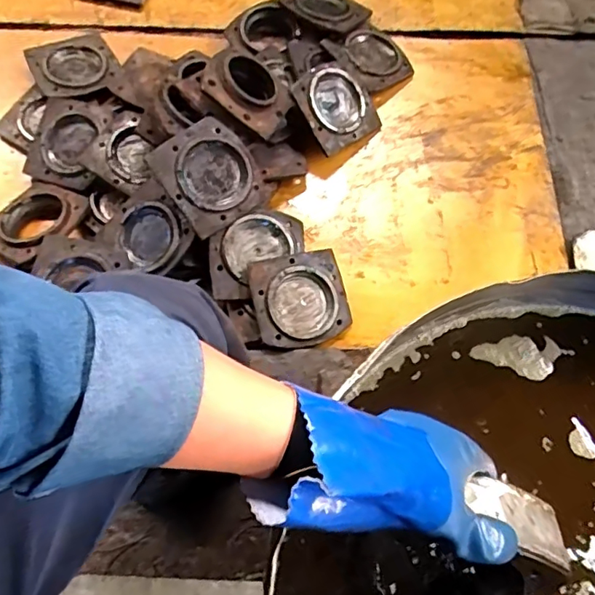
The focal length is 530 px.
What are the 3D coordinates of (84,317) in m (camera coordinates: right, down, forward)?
(-0.107, 0.010, 0.266)

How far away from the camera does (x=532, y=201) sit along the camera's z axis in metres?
0.95

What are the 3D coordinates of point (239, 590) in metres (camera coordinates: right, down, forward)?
(-0.074, 0.374, 0.680)

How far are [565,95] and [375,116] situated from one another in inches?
15.79

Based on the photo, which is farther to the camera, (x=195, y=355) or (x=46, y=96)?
(x=46, y=96)

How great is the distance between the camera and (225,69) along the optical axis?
32.05 inches

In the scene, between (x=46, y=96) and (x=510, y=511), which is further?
(x=46, y=96)

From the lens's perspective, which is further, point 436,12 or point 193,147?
point 436,12

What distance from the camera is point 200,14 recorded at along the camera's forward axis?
1155 millimetres

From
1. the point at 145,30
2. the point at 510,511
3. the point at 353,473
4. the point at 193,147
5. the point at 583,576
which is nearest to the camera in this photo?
the point at 353,473

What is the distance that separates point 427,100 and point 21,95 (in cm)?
79.4

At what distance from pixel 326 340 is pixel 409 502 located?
0.51m

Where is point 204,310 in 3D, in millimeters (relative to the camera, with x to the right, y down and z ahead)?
(-66, 9, 376)

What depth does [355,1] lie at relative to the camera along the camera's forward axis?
1.14 m

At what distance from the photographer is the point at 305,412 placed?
0.31 metres

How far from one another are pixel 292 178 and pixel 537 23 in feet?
2.21

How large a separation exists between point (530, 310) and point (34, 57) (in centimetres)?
105.6

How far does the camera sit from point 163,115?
0.81 meters

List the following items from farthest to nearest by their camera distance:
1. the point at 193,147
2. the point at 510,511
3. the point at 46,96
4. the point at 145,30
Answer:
the point at 145,30
the point at 46,96
the point at 193,147
the point at 510,511

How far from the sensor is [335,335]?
2.728 feet

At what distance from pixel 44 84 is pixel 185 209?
1.520 feet

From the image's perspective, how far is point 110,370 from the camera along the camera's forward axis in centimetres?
25.9

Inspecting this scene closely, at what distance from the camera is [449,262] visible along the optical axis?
3.062 feet
